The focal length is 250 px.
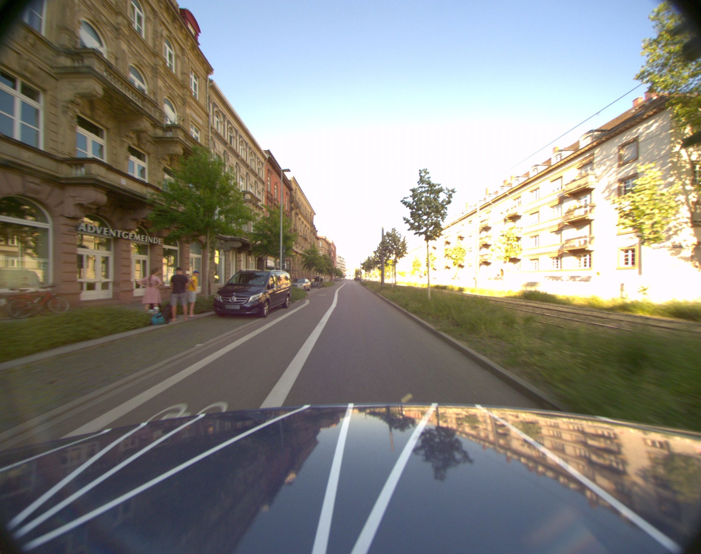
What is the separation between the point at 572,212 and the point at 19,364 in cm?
3912

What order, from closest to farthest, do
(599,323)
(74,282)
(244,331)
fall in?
(244,331)
(599,323)
(74,282)

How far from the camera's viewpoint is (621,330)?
24.6 ft

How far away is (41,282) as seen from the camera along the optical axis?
9.19 meters

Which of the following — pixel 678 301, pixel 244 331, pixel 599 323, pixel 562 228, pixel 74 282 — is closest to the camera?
pixel 244 331

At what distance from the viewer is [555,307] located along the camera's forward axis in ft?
41.4

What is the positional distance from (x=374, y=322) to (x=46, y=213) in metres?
12.7

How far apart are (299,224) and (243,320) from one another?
43105 mm

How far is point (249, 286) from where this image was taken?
9.96m

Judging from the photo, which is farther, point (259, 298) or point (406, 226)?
point (406, 226)

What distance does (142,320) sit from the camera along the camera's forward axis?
728 cm

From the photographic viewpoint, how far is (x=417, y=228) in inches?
415

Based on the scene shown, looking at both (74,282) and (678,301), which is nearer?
(74,282)

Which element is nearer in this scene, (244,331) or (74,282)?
(244,331)

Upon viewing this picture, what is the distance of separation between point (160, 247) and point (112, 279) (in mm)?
3160

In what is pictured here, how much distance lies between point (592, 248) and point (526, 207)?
1243 cm

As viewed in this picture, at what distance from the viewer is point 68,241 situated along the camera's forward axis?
966 centimetres

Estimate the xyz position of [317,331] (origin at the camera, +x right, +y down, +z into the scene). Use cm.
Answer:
(-102, 172, 770)

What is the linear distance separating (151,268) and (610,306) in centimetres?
2317

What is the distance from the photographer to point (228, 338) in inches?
270

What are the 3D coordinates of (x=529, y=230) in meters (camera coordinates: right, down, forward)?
(25.00, -6.38, 34.46)

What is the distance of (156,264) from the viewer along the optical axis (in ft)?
45.8

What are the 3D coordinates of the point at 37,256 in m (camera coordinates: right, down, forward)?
(-11.80, -0.75, 9.37)
